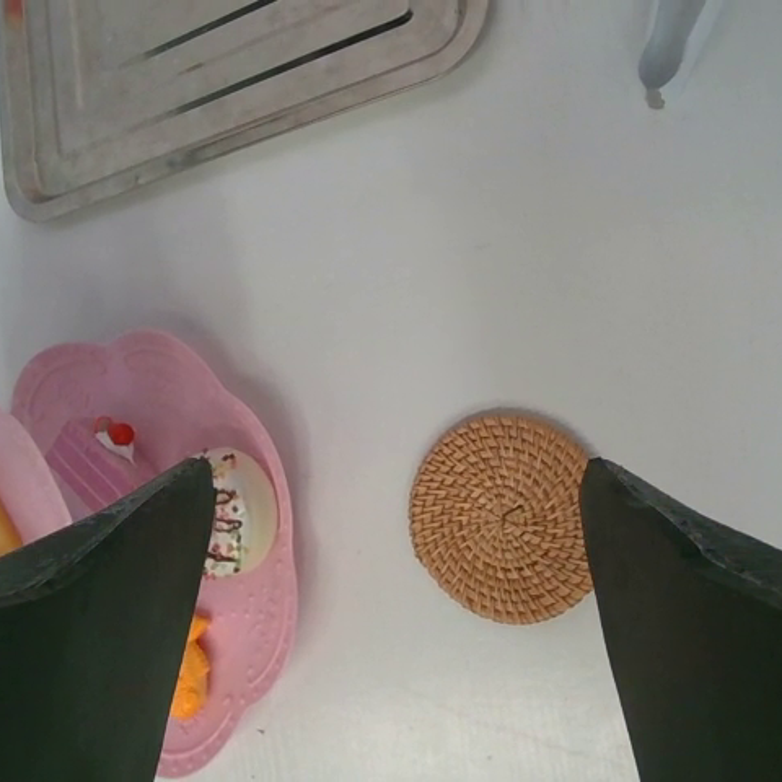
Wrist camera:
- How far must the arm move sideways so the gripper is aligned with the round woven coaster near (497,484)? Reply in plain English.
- Measured sideways from the fingers, the position of the round woven coaster is 1.8 inches to the right.
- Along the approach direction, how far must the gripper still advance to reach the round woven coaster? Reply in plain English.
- Along the gripper's pointing direction, the round woven coaster lies ahead of the fingertips by 3.8 inches.
